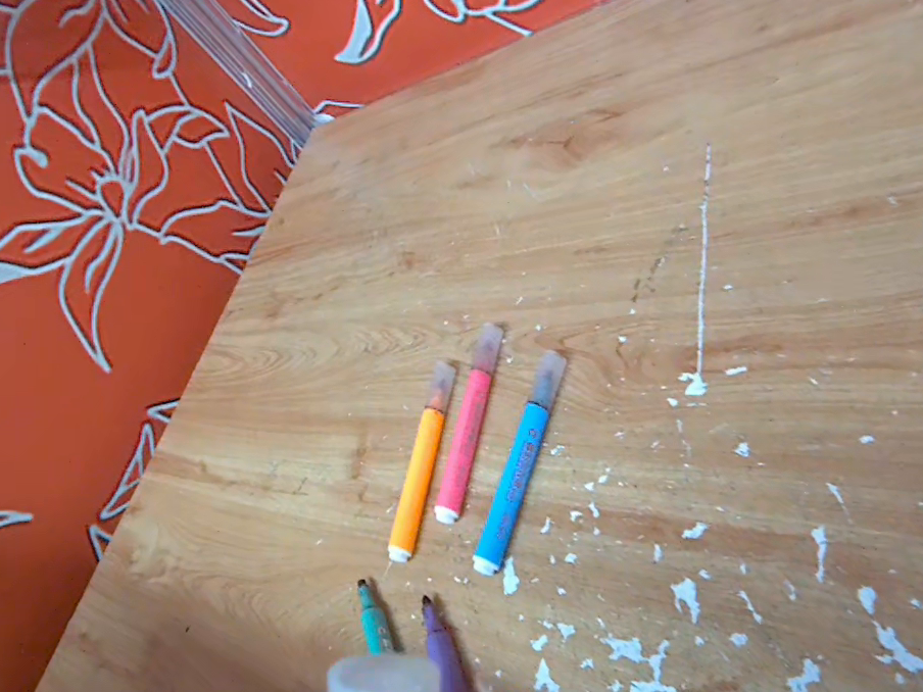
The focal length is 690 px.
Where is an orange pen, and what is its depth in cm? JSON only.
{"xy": [410, 508], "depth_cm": 44.3}
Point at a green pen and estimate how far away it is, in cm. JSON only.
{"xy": [370, 606], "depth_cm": 42.7}
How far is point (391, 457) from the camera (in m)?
0.496
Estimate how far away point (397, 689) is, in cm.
8.6
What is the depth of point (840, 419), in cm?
31.4
